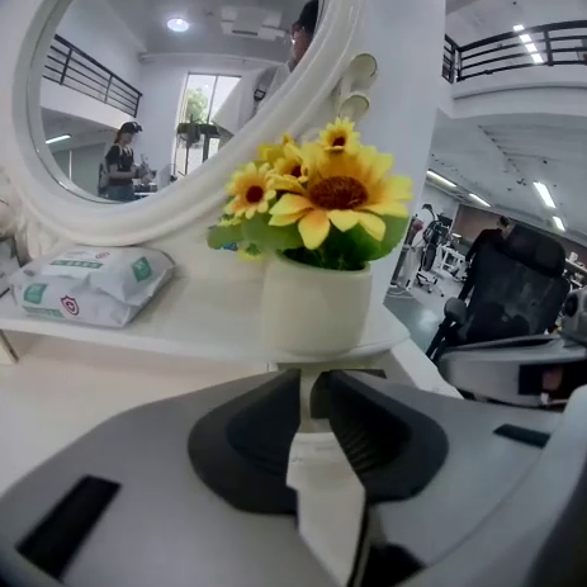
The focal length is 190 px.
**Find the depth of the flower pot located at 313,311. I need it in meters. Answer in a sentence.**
The z-distance from the camera to the flower pot located at 313,311 is 0.140m.

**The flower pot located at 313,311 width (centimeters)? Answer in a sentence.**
For the flower pot located at 313,311, the width is 8.6cm.

